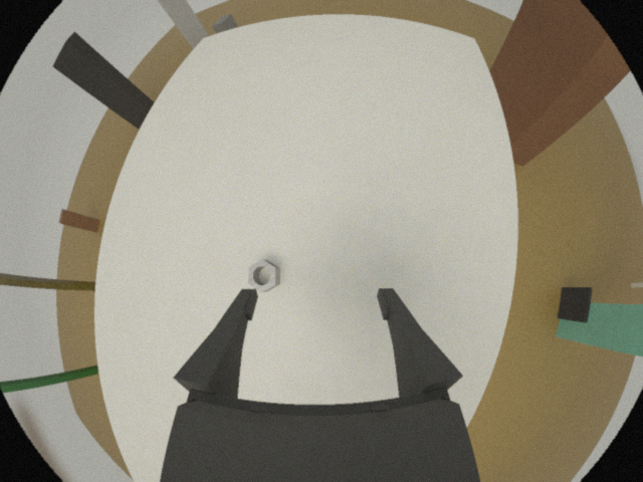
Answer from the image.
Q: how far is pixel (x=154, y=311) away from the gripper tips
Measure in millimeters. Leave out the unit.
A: 242
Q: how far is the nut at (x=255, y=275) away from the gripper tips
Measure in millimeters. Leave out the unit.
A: 98
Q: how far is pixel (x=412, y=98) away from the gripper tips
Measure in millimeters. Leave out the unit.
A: 241
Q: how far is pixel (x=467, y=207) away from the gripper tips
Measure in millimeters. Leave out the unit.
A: 169
